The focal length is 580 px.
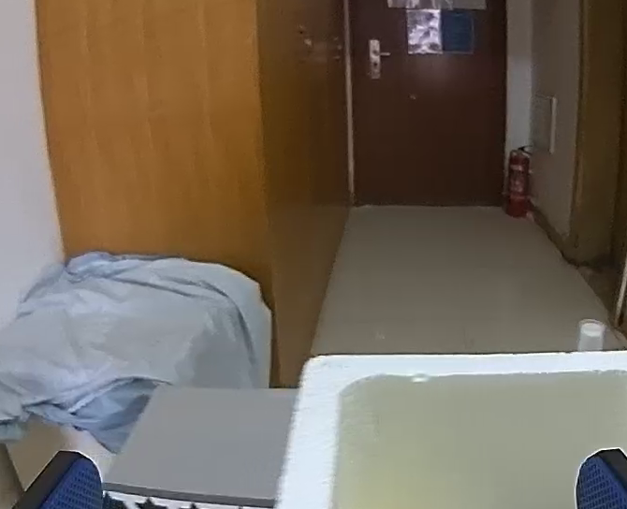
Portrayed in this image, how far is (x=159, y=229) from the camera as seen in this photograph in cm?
144.4

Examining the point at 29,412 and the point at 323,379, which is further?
the point at 29,412

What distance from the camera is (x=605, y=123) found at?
2492 millimetres

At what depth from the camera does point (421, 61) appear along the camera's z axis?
3568 millimetres

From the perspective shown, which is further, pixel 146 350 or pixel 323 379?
pixel 146 350

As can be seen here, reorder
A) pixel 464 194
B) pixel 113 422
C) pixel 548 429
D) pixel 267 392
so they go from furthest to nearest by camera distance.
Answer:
pixel 464 194 > pixel 113 422 > pixel 267 392 > pixel 548 429

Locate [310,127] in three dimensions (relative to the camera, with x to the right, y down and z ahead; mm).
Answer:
(-14, -468, 2099)

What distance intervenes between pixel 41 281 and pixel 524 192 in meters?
3.032

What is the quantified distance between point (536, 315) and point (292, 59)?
1.428 metres

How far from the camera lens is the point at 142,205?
1.426 m

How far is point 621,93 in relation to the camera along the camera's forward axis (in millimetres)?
2416

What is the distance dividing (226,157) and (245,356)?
471 mm

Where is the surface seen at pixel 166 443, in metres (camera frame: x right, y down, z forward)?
(-0.126, 0.159, 0.461)

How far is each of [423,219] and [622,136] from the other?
4.753ft

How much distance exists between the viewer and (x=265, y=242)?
1420mm

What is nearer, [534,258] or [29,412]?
[29,412]

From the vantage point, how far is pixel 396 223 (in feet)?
11.557

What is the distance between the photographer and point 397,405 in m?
0.253

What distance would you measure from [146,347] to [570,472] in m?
0.975

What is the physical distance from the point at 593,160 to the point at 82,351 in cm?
244.9

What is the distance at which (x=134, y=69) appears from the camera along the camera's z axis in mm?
1307

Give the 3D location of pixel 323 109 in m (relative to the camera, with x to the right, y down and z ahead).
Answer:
(0.040, -0.632, 2.451)

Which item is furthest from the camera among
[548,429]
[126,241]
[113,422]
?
[126,241]
